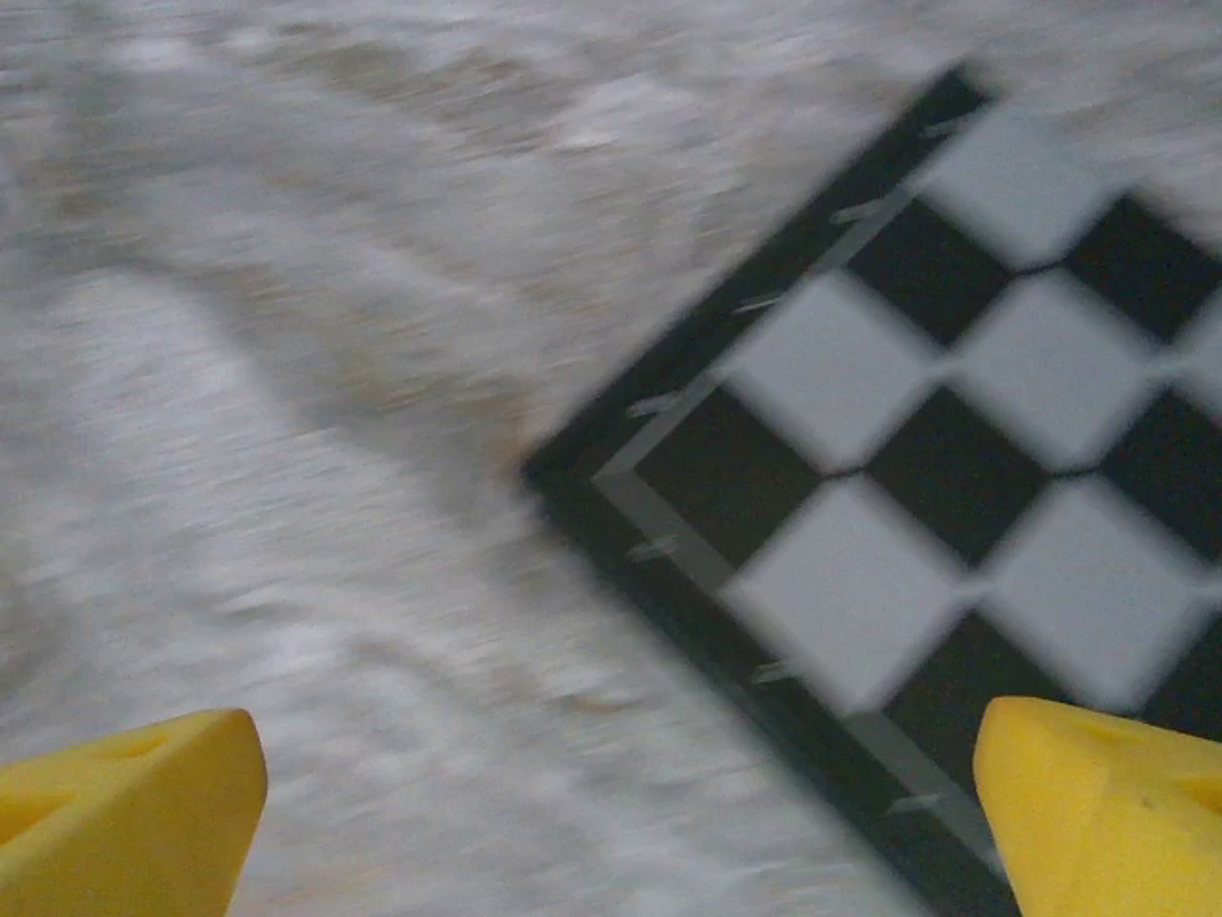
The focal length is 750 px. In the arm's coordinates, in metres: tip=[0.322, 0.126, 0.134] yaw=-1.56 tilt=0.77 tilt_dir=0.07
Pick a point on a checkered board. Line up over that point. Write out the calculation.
Checkered board: pixel (905, 482)
Where the gripper would land: (645, 725)
Gap right in the image ~ 0.067 m
Gap up in the image ~ 0.055 m
Image right, in the arm's axes = (cos(yaw), sin(yaw)) = (cos(-1.56), sin(-1.56)) = (0.011, -1.000)
Image up, in the arm's axes = (-sin(yaw), cos(yaw)) = (1.000, 0.011)
Move = gap right * image right + gap up * image up = 0.067 * (0.011, -1.000) + 0.055 * (1.000, 0.011) = (0.056, -0.066) m
Target = tip + move = (0.322, 0.126) + (0.056, -0.066) = (0.378, 0.060) m
Distance to move = sqrt(0.056**2 + (-0.066)**2) = 0.087 m
Lined up to begin with (within 0.02 m)? 0.087 >= 0.02, so no
